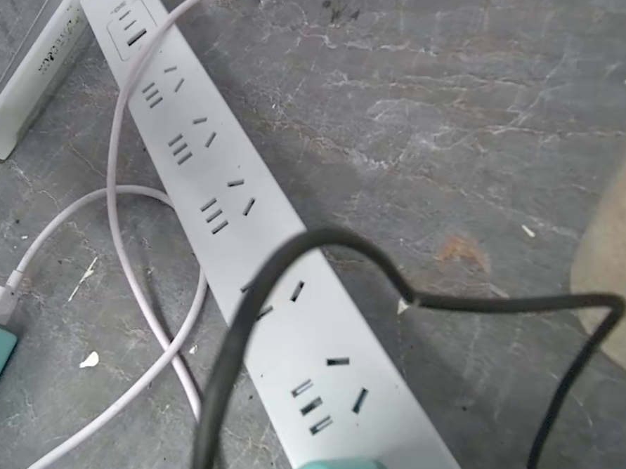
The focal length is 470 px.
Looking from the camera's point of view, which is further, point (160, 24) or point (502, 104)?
point (160, 24)

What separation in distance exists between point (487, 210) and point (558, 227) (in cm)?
2.5

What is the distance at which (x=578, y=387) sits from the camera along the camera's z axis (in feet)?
0.506

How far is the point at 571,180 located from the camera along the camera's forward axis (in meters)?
0.187

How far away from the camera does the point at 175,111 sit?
0.769 ft

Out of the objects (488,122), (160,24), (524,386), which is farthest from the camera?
(160,24)

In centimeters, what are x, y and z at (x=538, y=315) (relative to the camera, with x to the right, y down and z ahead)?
(7.8, 2.7, 16.9)

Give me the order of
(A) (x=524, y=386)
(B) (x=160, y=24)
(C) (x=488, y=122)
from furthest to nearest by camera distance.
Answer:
(B) (x=160, y=24) → (C) (x=488, y=122) → (A) (x=524, y=386)

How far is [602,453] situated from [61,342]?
22.3cm

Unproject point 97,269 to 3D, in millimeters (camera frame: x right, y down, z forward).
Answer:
(-110, 17, 233)

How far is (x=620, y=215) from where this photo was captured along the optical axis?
121 millimetres

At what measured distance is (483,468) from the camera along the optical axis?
0.494 ft

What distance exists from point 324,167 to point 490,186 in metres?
0.072

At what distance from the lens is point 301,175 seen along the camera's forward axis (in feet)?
0.744

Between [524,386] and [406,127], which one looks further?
[406,127]

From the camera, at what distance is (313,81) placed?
0.252 metres

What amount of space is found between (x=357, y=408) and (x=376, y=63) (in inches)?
6.49

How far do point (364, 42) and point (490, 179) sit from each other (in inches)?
4.03

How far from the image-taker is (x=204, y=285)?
0.213 metres

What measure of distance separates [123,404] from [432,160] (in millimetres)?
163

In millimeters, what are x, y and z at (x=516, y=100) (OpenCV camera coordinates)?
(85, -52, 211)

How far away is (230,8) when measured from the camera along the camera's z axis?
0.299 m

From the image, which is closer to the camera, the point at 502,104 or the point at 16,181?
the point at 502,104
